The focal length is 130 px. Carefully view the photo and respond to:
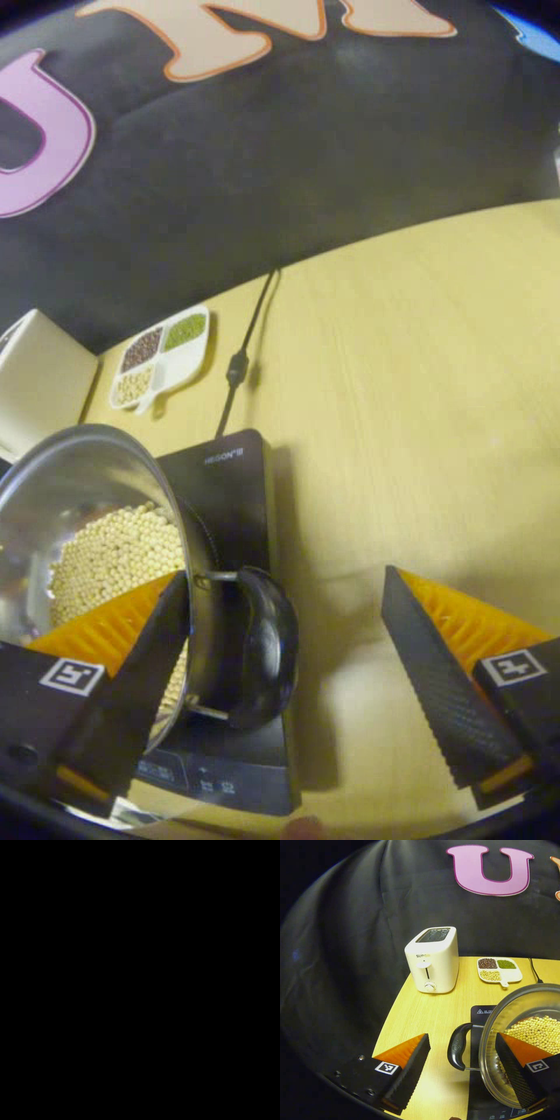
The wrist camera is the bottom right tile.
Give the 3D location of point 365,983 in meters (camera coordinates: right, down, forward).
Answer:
(-0.248, 0.019, 0.547)

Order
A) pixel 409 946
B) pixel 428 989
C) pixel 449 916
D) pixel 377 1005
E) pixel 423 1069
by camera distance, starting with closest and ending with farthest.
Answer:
pixel 423 1069 → pixel 409 946 → pixel 428 989 → pixel 449 916 → pixel 377 1005

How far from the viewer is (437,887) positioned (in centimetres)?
34.5

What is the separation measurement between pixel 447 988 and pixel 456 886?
0.390 m

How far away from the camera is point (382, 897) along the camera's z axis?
41.6 cm

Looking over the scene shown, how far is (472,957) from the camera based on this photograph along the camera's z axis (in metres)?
0.483

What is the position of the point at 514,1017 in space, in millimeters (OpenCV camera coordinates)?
(157, 76, 169)

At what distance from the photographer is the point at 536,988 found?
0.149 metres

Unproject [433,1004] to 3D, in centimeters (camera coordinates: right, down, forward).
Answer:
(3.4, 7.5, 34.1)

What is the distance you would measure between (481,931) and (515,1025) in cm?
38.8

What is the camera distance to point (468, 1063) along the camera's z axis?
182 millimetres

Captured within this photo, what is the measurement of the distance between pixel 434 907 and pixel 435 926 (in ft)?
0.288

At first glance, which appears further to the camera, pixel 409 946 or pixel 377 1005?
pixel 377 1005

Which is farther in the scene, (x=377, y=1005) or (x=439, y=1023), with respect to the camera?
(x=377, y=1005)

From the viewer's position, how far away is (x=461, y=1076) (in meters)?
0.171

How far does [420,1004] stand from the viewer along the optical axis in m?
0.353

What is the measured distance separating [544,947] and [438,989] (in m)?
0.475

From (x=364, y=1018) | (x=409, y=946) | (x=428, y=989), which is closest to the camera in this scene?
(x=409, y=946)

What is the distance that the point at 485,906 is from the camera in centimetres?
33.4

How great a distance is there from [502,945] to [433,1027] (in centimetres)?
41.9

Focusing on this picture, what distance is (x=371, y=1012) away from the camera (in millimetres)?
592

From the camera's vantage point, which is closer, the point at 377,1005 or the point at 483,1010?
the point at 483,1010

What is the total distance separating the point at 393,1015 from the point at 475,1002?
22.6 centimetres
